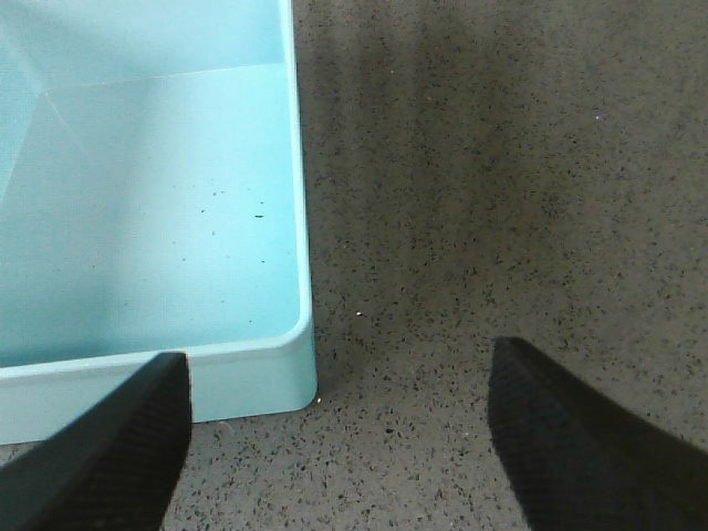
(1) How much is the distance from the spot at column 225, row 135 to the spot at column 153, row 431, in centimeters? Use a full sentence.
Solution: The straight-line distance between the spot at column 225, row 135 and the spot at column 153, row 431 is 34.4 centimeters.
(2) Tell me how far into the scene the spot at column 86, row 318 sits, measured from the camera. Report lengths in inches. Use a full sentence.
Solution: The z-distance from the camera to the spot at column 86, row 318 is 13.0 inches.
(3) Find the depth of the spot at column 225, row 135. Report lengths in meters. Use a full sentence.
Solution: In this image, the depth of the spot at column 225, row 135 is roughly 0.411 meters.
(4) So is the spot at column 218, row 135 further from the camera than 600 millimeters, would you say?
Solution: No.
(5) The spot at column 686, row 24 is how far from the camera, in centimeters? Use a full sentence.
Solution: The depth of the spot at column 686, row 24 is 45.2 centimeters.
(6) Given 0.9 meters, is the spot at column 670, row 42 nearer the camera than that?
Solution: Yes.
